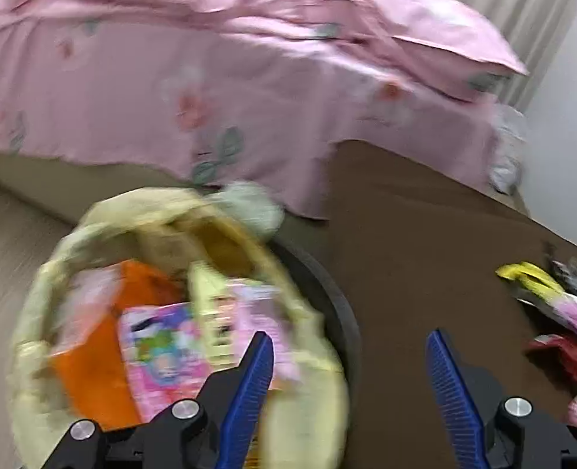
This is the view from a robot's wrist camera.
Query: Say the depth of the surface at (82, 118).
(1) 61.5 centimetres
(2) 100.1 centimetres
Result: (1) 61.5 centimetres
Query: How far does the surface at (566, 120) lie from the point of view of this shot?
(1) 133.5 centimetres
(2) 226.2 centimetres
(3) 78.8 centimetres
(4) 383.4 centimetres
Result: (1) 133.5 centimetres
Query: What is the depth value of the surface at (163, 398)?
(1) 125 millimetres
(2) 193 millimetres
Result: (2) 193 millimetres
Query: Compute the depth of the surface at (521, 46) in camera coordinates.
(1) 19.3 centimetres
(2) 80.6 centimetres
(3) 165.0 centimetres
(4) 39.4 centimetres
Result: (3) 165.0 centimetres
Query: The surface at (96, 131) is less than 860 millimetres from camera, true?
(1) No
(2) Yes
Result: (2) Yes
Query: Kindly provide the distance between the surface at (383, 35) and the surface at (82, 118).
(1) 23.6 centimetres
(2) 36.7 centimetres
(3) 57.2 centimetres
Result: (3) 57.2 centimetres
